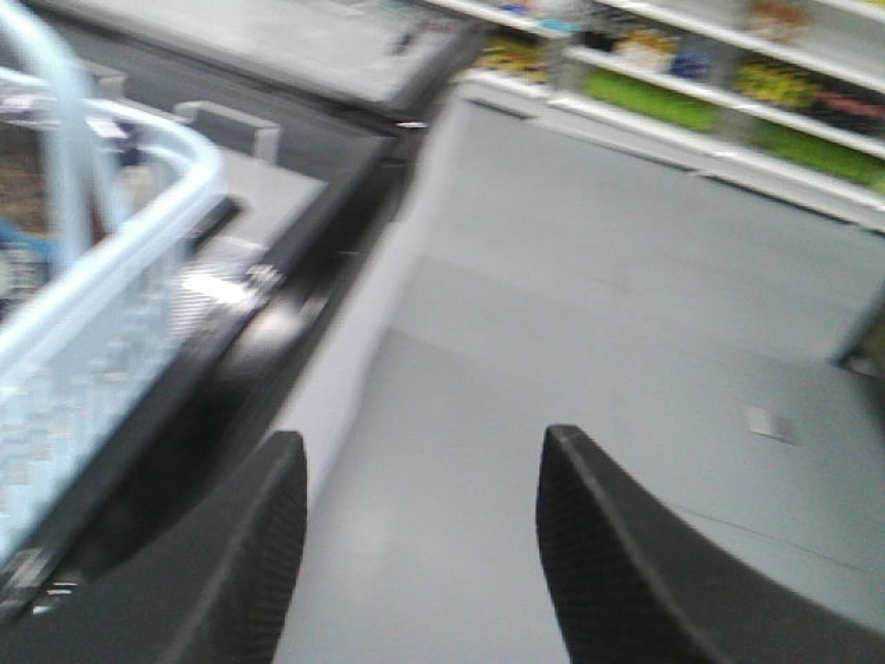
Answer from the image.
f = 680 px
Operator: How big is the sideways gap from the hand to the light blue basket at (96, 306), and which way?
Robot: left 14.8 cm
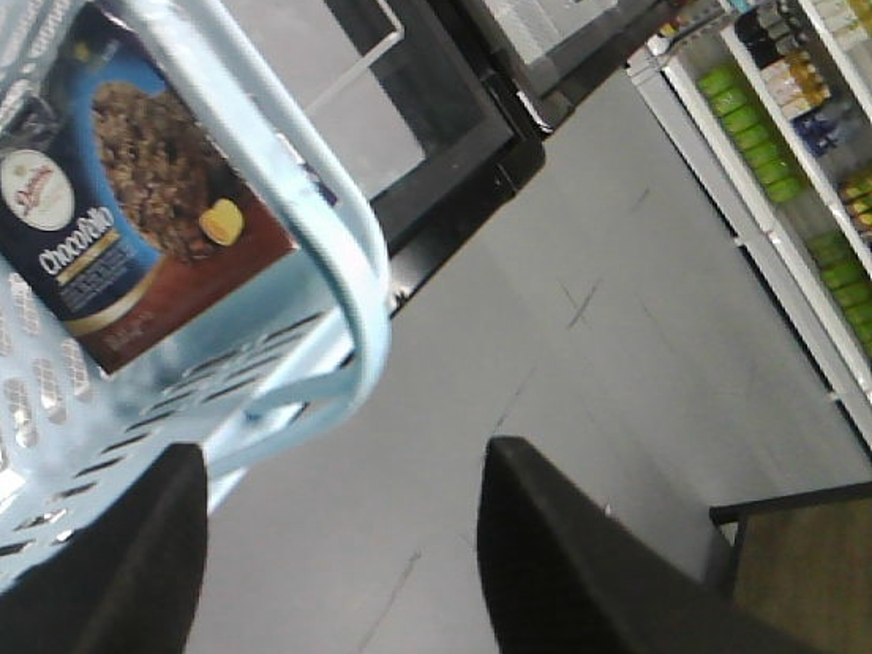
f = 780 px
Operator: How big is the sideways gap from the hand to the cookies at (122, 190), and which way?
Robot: left 10.2 cm
